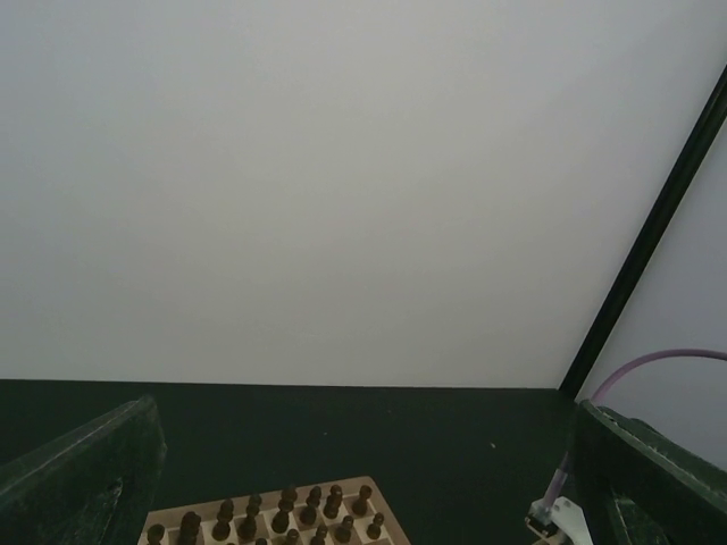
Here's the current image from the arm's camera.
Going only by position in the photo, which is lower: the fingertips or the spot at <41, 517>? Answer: The spot at <41, 517>.
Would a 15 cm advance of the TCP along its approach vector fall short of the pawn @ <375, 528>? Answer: Yes.
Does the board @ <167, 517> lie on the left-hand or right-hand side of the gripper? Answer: Left.
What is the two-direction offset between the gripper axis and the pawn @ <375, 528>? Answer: 0.7 cm to the right, 37.2 cm down.
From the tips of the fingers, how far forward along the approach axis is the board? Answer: 20.7 cm.
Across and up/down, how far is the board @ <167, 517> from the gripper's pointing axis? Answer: 19.3 cm to the left, 32.1 cm down.
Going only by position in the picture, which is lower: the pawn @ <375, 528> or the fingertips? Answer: The pawn @ <375, 528>.
